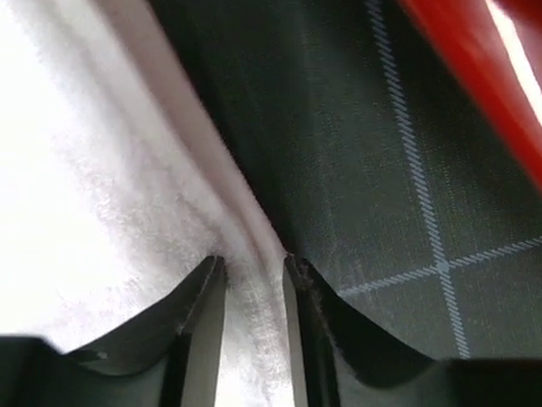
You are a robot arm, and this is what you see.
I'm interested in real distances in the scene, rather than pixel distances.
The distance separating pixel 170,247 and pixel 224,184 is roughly 0.026 m.
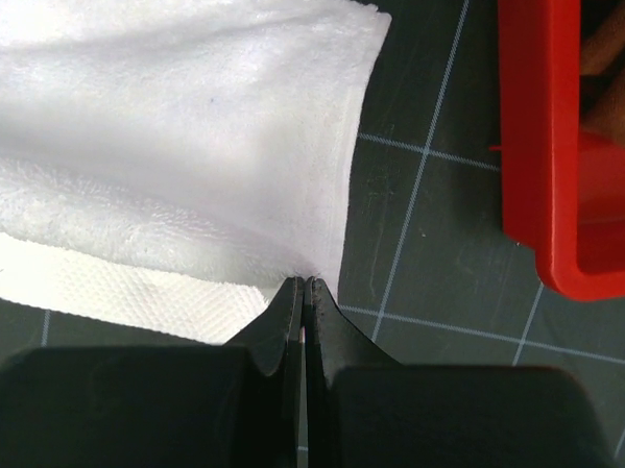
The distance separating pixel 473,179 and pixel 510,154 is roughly 0.028 m.
